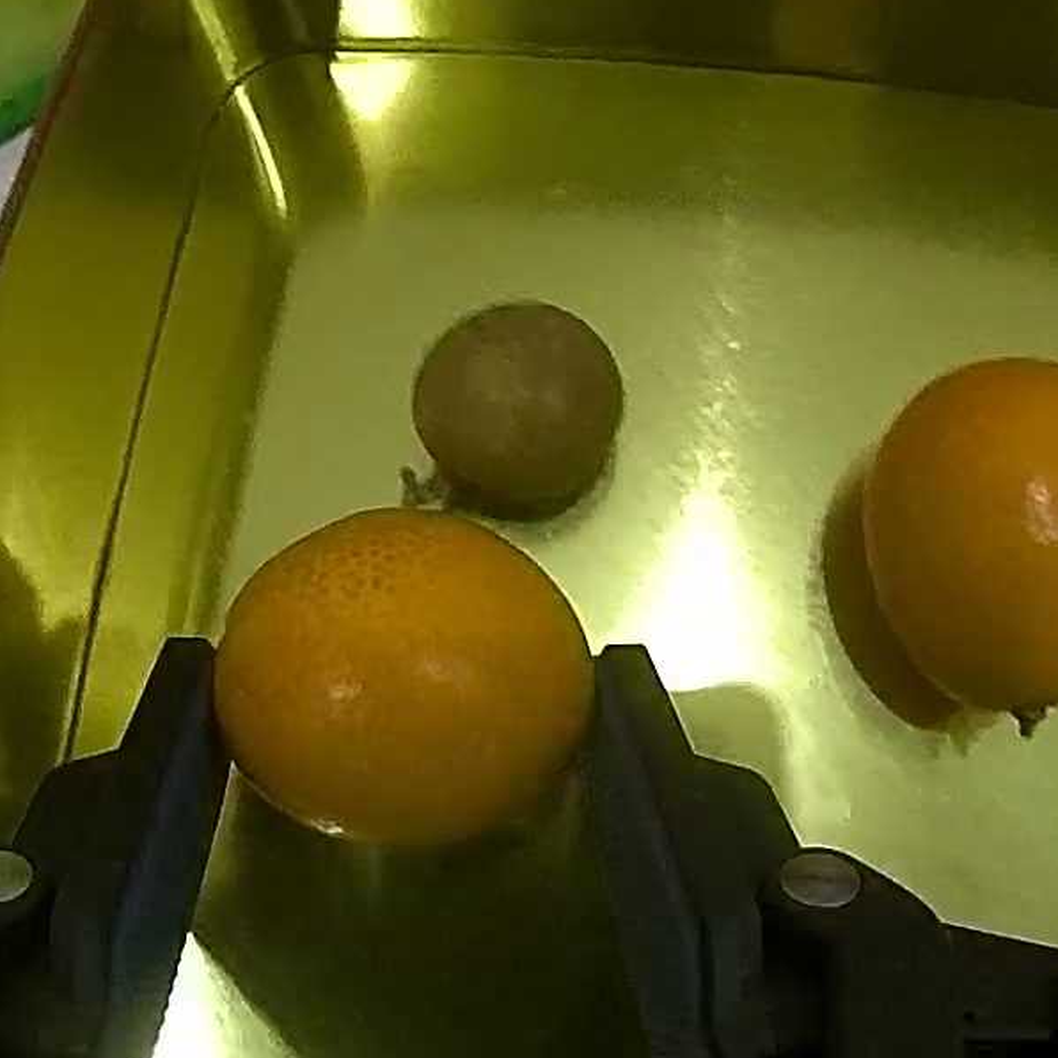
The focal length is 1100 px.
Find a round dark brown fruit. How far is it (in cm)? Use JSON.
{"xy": [519, 389], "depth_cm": 12.5}
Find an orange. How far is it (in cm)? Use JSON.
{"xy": [400, 661], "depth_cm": 10.2}
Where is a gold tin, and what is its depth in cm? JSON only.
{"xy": [835, 125], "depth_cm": 15.4}
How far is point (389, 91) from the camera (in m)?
0.167
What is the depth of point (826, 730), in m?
0.123
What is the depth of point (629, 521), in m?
0.137
